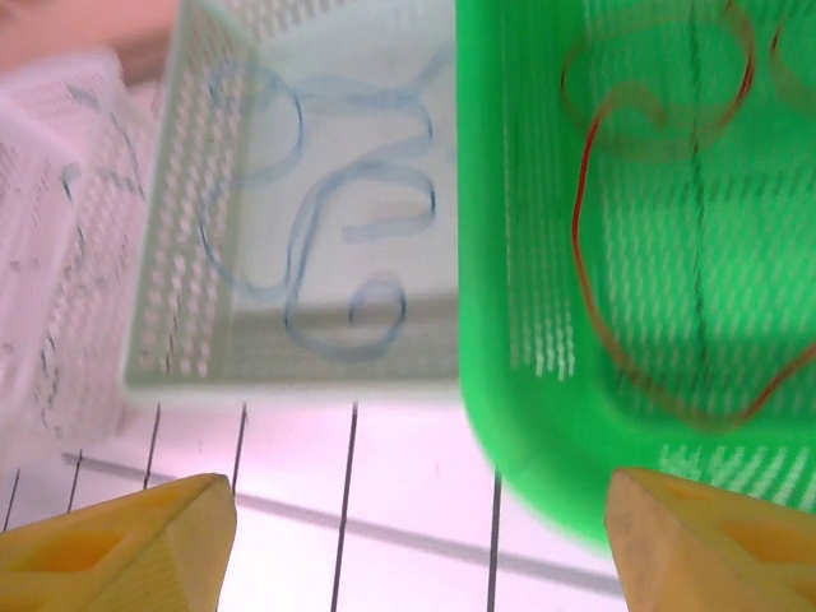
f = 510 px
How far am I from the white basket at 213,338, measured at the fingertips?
Right now, the white basket at 213,338 is 32.9 cm from the gripper tips.
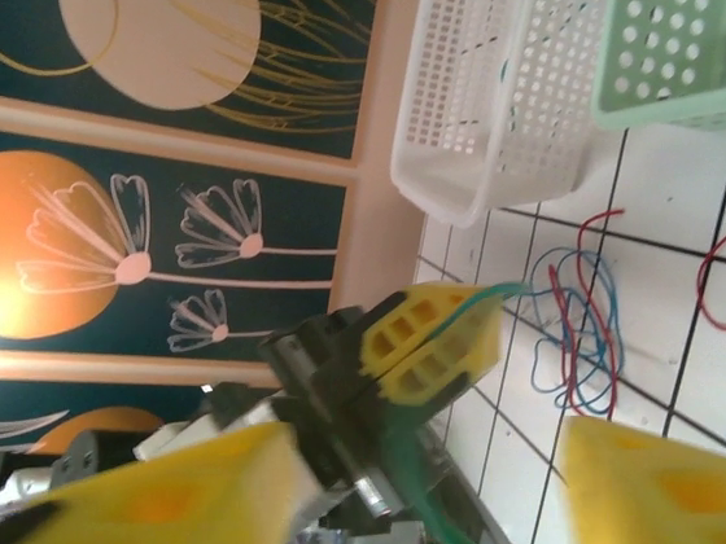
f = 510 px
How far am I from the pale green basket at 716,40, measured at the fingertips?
Right now, the pale green basket at 716,40 is 32.9 cm from the gripper tips.
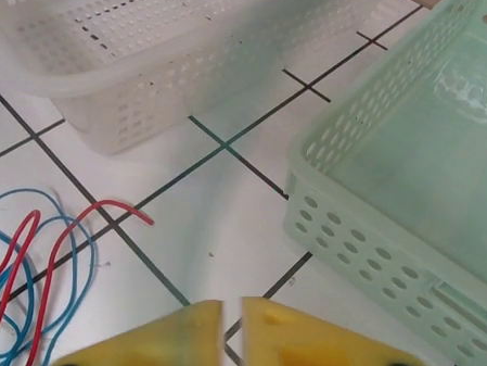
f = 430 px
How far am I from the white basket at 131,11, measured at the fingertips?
Right now, the white basket at 131,11 is 37.7 cm from the gripper tips.
